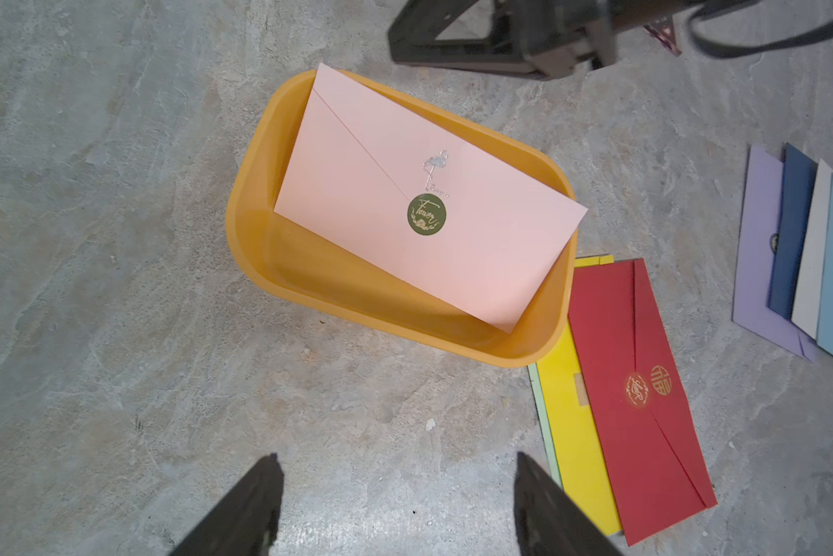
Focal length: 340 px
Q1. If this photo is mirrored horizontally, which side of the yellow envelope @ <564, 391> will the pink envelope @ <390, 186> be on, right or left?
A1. Right

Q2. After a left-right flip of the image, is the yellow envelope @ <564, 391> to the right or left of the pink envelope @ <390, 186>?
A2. Left

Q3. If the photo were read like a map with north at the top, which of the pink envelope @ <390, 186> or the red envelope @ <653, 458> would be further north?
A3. The pink envelope

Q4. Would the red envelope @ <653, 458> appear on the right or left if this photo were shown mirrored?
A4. Left

